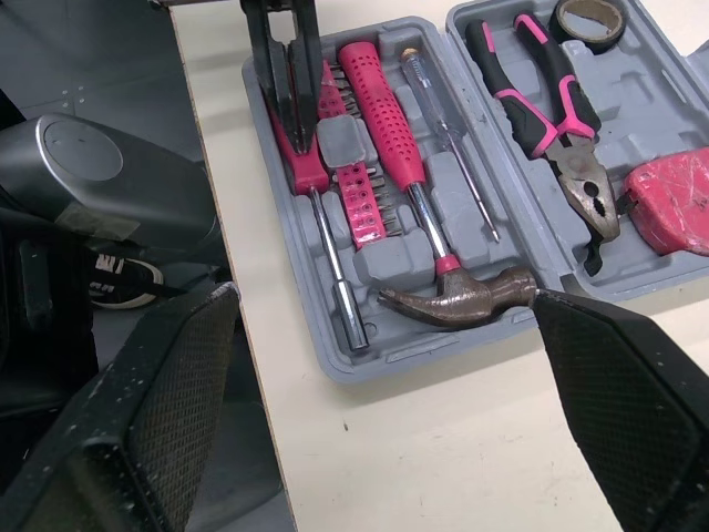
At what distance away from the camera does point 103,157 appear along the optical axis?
1.124ft

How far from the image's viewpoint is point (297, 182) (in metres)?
0.226

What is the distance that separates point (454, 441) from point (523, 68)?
22.0 centimetres

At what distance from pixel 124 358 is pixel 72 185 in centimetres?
31.5

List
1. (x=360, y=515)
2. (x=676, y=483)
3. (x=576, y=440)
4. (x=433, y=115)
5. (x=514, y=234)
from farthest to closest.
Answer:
(x=433, y=115) > (x=514, y=234) > (x=360, y=515) > (x=576, y=440) > (x=676, y=483)

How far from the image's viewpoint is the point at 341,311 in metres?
0.214

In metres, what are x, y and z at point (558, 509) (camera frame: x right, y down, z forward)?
(0.091, 0.107, 0.192)

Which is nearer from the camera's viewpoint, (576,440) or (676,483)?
(676,483)

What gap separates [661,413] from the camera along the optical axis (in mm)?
60

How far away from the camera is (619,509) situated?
0.232ft

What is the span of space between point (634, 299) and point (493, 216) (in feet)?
0.283

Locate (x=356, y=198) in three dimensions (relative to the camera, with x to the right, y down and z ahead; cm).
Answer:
(0.0, -3.7, 23.0)

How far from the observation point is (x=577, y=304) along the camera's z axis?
84mm

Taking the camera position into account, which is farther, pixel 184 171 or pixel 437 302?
pixel 184 171

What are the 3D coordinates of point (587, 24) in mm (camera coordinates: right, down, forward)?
(147, -155, 272)

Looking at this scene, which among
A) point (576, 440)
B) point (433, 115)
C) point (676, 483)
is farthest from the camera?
point (433, 115)

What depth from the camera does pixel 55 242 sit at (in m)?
0.302

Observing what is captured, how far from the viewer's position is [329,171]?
0.780ft

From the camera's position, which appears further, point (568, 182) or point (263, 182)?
point (263, 182)

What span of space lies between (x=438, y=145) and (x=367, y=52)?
0.073 metres

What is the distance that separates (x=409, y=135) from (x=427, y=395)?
13.9 cm

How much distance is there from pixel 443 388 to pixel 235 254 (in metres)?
0.131

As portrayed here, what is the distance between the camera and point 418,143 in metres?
0.249
